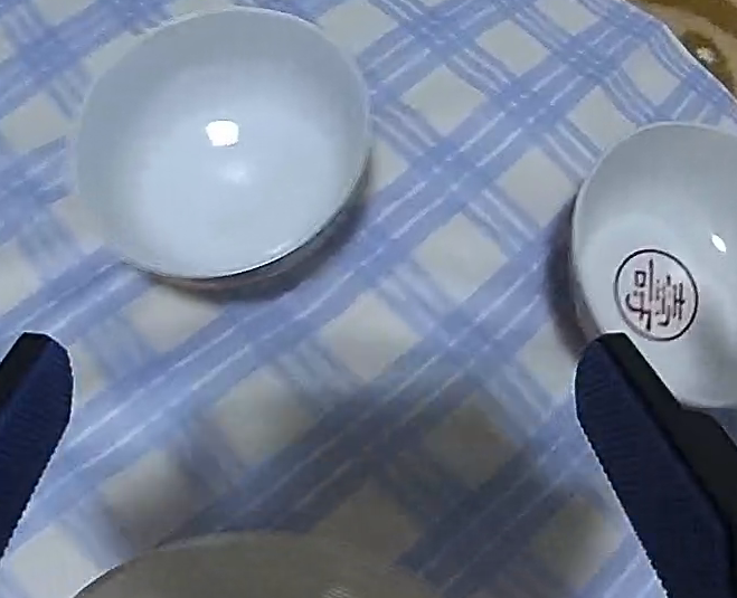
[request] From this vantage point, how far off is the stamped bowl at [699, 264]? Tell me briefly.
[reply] About 28.0 centimeters.
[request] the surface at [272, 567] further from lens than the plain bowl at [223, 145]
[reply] nope
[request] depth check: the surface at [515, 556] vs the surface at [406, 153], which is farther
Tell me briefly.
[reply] My answer is the surface at [406, 153].
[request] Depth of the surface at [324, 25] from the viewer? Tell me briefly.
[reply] Around 30.9 centimeters.
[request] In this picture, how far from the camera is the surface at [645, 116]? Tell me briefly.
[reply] Somewhere near 31.1 centimeters.
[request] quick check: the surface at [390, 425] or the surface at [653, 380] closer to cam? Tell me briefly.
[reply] Going with the surface at [653, 380].
